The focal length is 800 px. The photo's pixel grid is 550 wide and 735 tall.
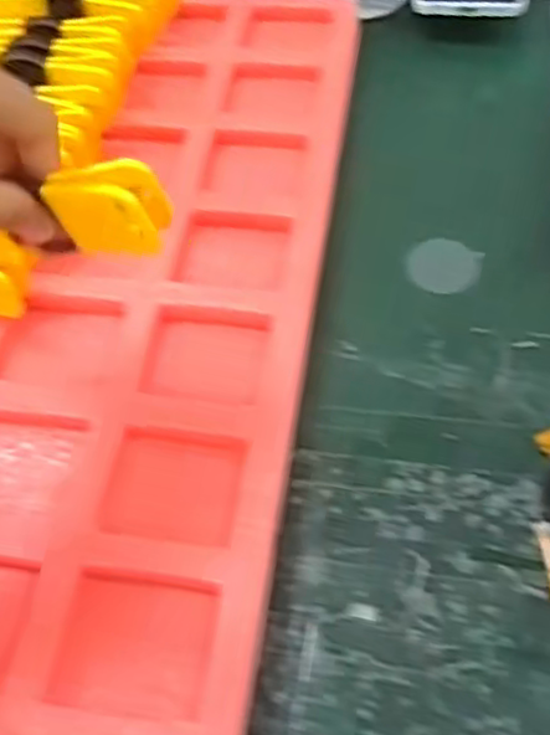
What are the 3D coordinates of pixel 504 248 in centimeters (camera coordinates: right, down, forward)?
(13.5, -7.0, 46.2)

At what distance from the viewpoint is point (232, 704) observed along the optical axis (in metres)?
0.333

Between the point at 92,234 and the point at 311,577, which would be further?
the point at 311,577

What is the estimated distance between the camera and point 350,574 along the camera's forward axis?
37.2 centimetres

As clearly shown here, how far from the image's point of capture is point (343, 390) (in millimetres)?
418

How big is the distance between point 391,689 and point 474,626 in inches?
1.75

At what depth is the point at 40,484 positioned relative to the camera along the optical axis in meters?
0.389

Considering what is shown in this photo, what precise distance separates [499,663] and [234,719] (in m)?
0.112

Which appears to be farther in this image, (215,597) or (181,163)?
(181,163)

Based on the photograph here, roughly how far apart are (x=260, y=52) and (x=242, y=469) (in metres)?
0.314

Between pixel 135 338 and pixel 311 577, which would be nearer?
pixel 311 577

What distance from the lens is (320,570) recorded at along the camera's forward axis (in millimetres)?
374

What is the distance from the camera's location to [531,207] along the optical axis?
477 millimetres

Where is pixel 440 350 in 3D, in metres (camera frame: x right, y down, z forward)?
(0.088, -0.010, 0.426)

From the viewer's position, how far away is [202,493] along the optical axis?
37.6 cm

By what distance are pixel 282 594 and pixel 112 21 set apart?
375mm

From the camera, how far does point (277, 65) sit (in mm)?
533

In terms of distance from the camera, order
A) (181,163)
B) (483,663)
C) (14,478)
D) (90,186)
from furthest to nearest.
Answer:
1. (181,163)
2. (14,478)
3. (483,663)
4. (90,186)

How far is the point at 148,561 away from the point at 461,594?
0.138 m

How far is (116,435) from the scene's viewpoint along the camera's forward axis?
39.2cm

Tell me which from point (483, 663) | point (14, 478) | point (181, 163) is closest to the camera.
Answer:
point (483, 663)

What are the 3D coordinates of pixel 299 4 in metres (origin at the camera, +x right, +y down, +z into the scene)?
(0.019, -0.270, 0.570)

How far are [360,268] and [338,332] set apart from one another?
48 mm
